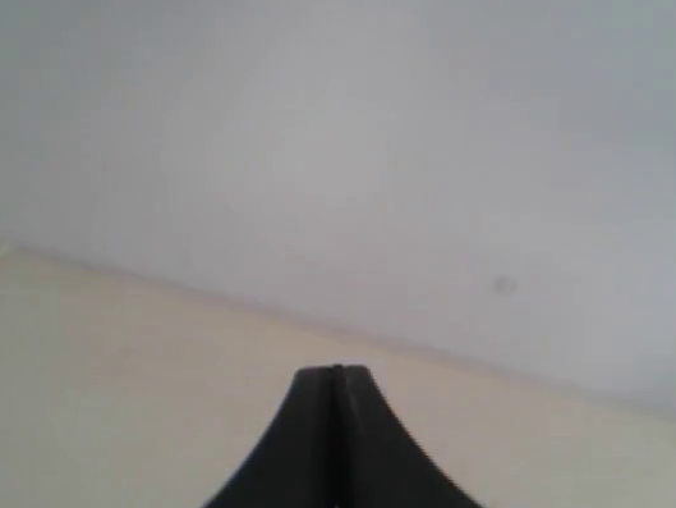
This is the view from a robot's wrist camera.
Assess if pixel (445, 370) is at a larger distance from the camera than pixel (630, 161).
yes
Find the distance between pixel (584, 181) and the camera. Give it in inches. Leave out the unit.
21.2
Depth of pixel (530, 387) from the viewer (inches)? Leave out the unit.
26.3
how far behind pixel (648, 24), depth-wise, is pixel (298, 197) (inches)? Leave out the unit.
5.2
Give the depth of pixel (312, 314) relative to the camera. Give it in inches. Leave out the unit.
26.7
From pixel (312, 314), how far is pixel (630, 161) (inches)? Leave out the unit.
13.3
